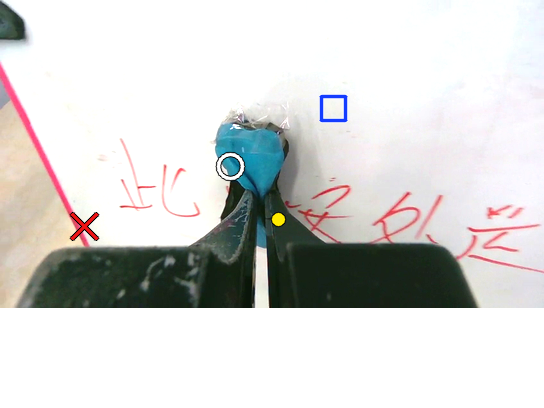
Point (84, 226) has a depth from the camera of 9.0 inches.
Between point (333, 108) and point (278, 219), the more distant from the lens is point (333, 108).
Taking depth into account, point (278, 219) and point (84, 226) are 8.2 inches apart.
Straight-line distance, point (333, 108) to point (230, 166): 2.2 inches.
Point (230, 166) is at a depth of 5.2 inches.
